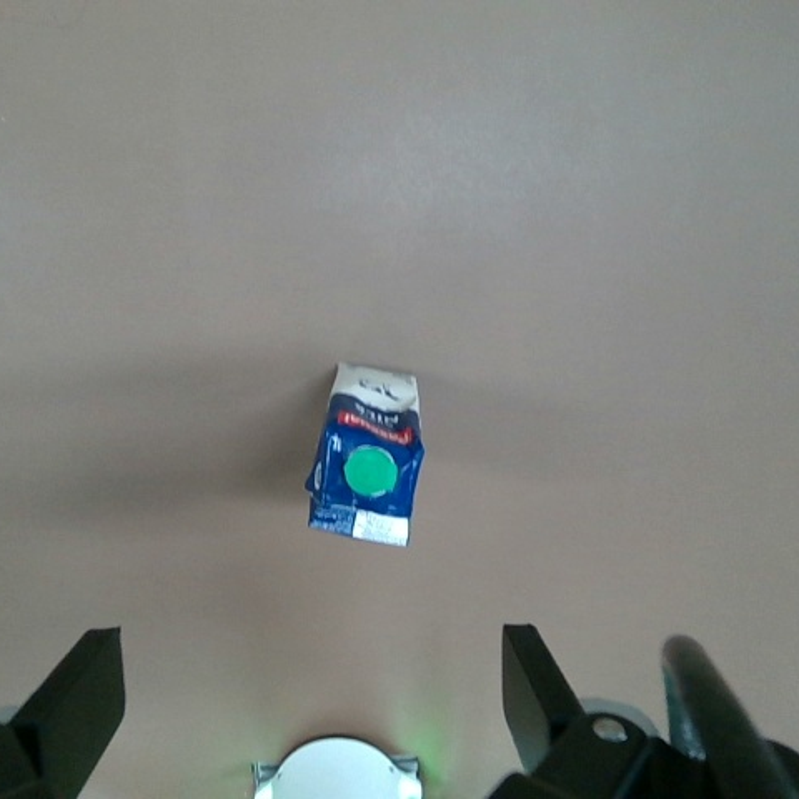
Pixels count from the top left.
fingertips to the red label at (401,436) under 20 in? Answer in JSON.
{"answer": true}
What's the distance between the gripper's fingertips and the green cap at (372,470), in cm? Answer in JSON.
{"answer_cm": 27.1}
